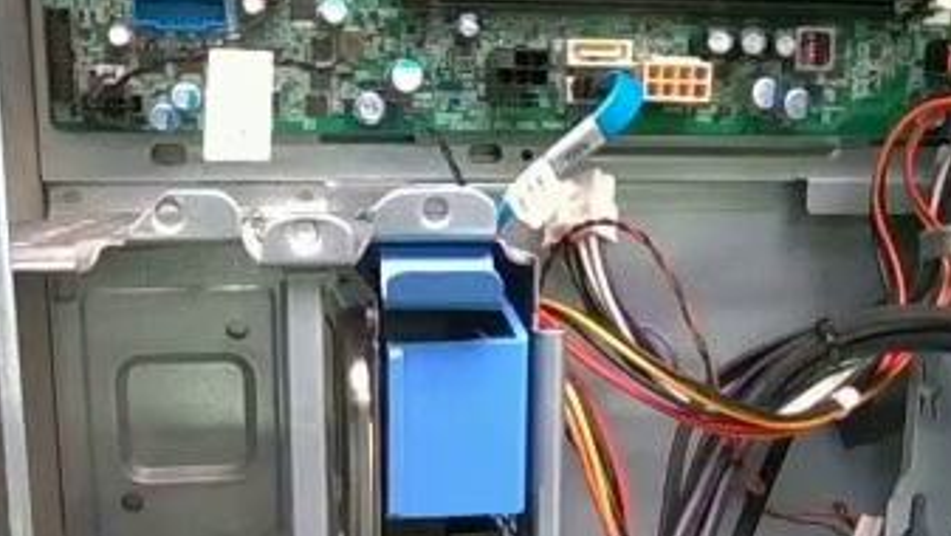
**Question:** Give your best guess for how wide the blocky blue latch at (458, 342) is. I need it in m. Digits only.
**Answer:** 0.020

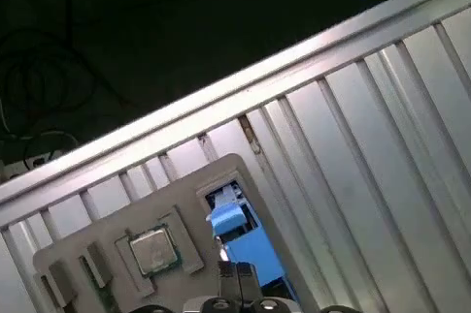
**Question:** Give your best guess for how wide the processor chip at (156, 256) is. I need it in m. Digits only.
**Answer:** 0.033

